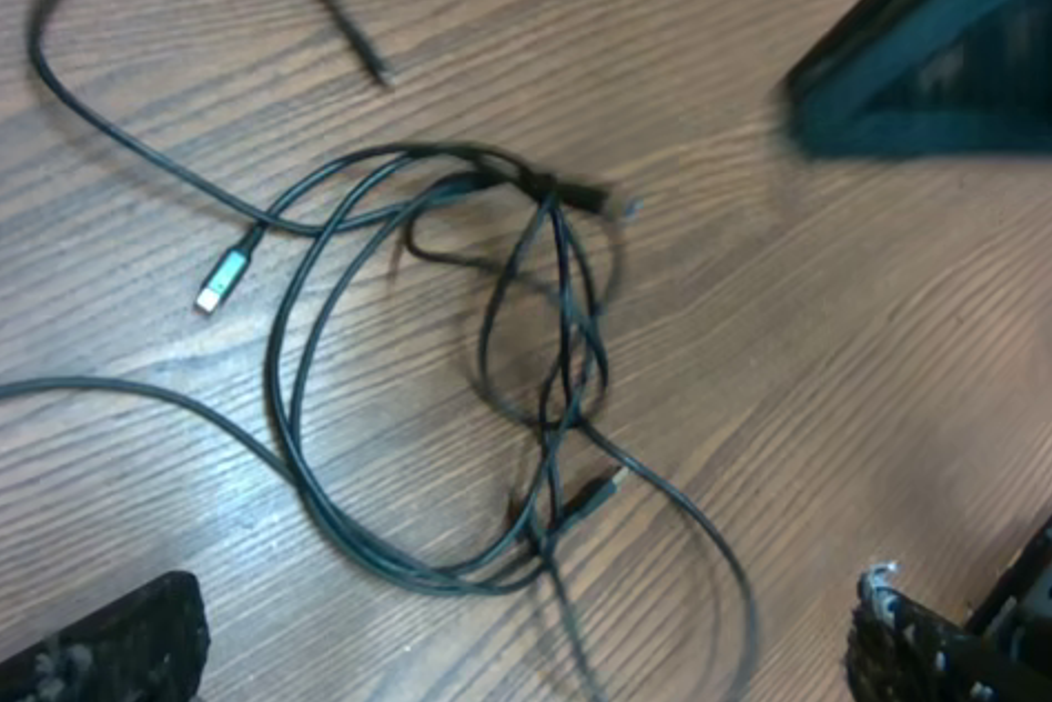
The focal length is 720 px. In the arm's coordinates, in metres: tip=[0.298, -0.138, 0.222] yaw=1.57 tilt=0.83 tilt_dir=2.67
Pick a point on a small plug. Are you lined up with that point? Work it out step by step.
Small plug: at (229, 269)
Where the gripper would land if lowered straight down: (284, 572)
Error right in the image ≈ -0.035 m
Error up in the image ≈ 0.125 m
Image right, in the arm's axes = (cos(yaw), sin(yaw)) = (cos(1.57), sin(1.57)) = (0.001, 1.000)
Image up, in the arm's axes = (-sin(yaw), cos(yaw)) = (-1.000, 0.001)
Move = error right * image right + error up * image up = -0.035 * (0.001, 1.000) + 0.125 * (-1.000, 0.001) = (-0.125, -0.035) m
Goal = tip + move = (0.298, -0.138) + (-0.125, -0.035) = (0.173, -0.173) m
Length of the move = sqrt((-0.125)^2 + (-0.035)^2) = 0.130 m
Lined up (within 0.02 m)? 0.130 >= 0.02, so no
